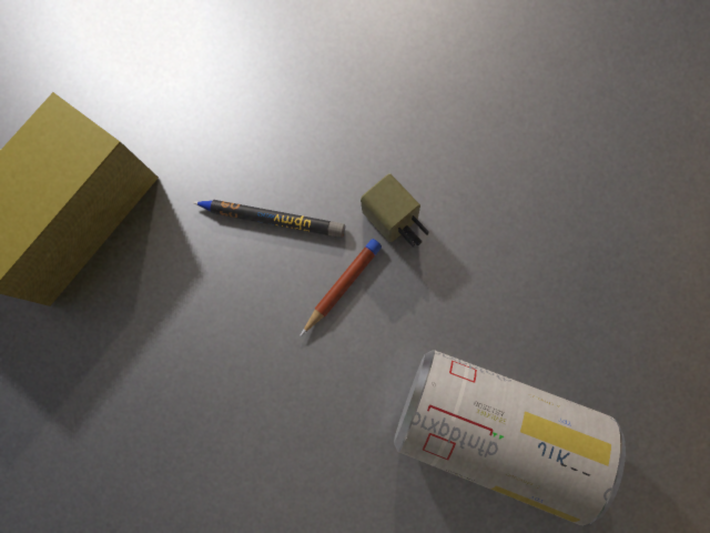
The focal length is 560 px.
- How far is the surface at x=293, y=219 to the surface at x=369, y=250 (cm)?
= 6
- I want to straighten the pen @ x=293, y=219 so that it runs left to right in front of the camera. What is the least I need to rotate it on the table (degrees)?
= 12
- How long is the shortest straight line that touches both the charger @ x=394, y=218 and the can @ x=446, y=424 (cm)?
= 7
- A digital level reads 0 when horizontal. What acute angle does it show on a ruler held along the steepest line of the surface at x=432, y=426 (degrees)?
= 19
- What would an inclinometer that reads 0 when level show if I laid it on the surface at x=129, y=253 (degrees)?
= 0
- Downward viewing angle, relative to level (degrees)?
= 77
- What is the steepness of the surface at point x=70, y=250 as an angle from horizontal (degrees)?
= 90
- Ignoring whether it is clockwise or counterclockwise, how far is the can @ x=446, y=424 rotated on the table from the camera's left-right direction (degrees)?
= 21
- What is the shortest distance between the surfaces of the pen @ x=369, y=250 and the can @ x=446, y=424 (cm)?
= 7
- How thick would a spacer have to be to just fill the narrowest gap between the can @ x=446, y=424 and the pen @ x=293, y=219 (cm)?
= 10
